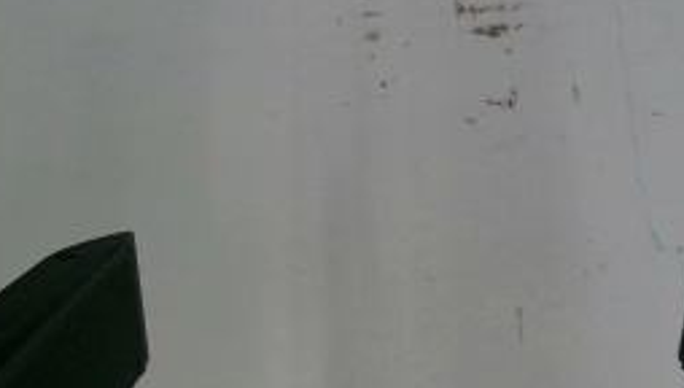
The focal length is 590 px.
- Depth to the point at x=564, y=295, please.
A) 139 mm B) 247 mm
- B) 247 mm
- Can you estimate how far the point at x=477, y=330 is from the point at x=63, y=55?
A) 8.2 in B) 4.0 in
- A) 8.2 in
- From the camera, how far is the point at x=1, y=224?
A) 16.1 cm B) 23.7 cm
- B) 23.7 cm
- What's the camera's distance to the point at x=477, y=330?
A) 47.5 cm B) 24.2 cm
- B) 24.2 cm
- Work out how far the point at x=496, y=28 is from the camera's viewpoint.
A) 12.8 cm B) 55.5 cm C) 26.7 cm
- C) 26.7 cm
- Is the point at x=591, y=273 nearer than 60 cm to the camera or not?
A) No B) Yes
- B) Yes
